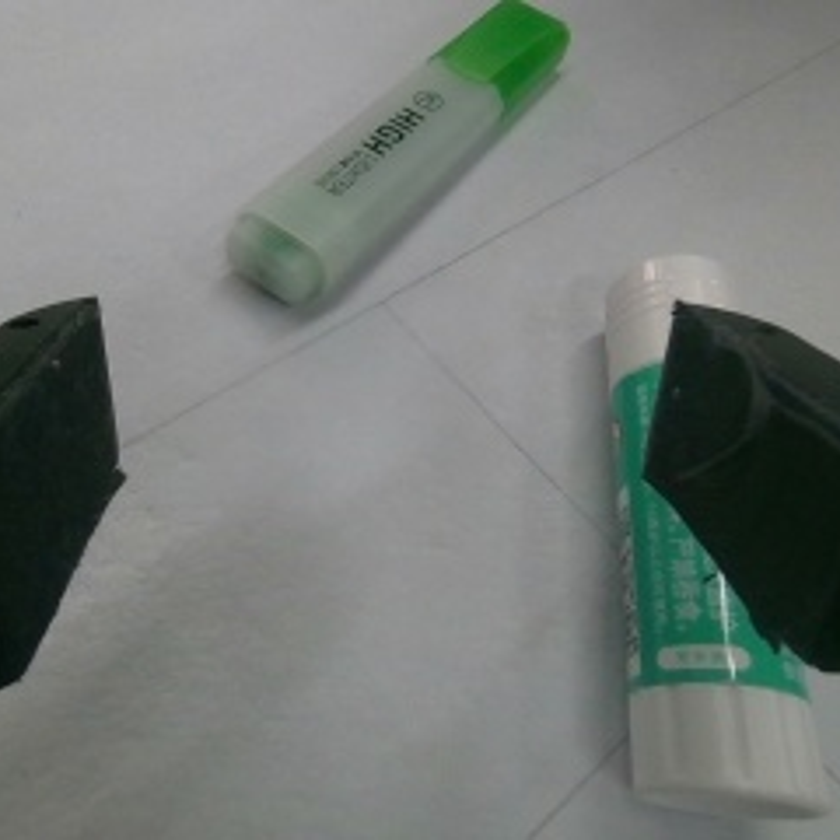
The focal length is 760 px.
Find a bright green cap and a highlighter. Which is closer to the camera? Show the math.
Bright green cap: at (505, 54), depth ~ 19.3 cm
Highlighter: at (309, 232), depth ~ 15.4 cm
Depths: 15.4 < 19.3
Closer: highlighter
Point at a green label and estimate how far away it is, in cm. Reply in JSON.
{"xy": [694, 642], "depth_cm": 11.1}
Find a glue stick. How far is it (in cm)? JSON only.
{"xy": [726, 761], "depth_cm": 10.2}
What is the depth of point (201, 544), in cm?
13.4
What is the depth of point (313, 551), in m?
0.135
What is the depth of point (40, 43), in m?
0.198
